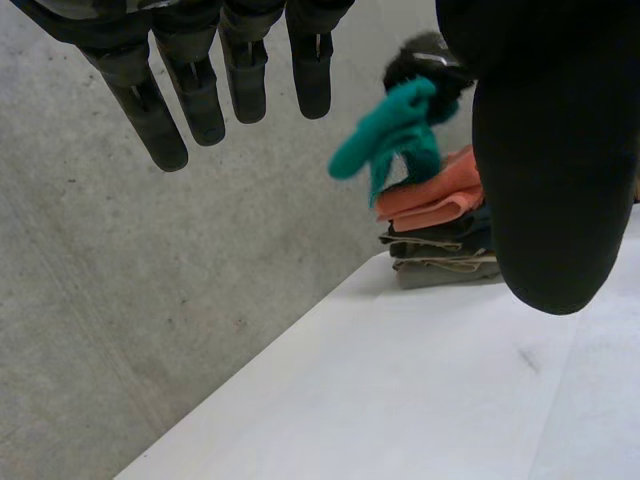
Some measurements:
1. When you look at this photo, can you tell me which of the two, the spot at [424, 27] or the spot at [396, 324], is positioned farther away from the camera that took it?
The spot at [424, 27]
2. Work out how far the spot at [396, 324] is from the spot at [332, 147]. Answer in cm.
54.8 centimetres
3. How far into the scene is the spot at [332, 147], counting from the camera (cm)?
101.1 centimetres
